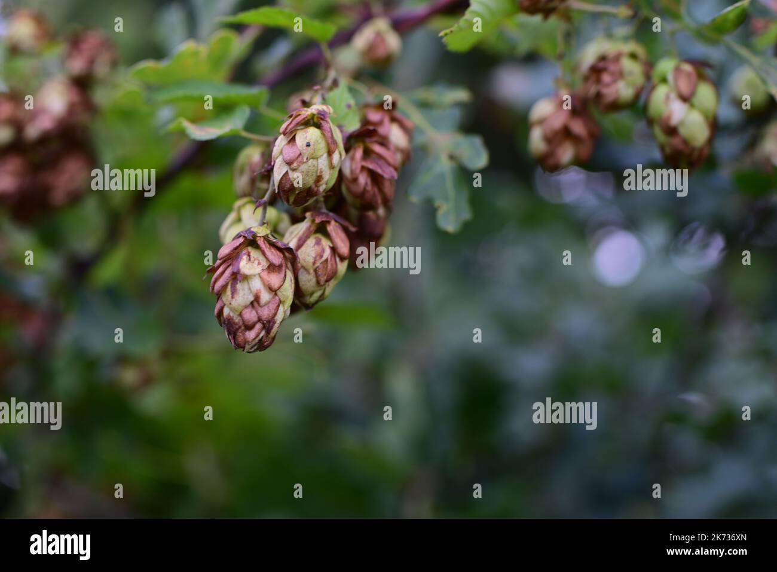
the brown hop cone at (253, 288)-the green leaf at (214, 92) closer to camera: the brown hop cone
the brown hop cone at (253, 288) max extent: 3.3cm
breadth of the brown hop cone at (253, 288): 2.2cm
